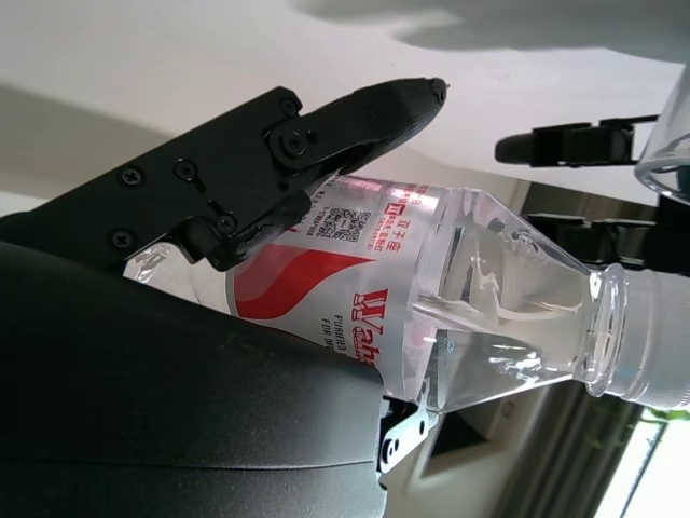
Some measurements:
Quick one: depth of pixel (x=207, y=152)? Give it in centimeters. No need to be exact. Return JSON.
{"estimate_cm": 8}
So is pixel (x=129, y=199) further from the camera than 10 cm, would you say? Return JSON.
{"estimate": false}
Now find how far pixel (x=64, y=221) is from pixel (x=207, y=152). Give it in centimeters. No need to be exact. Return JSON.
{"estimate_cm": 3}
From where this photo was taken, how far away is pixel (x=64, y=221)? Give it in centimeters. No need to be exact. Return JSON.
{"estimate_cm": 7}
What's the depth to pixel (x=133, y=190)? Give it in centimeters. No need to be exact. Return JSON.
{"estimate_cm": 7}
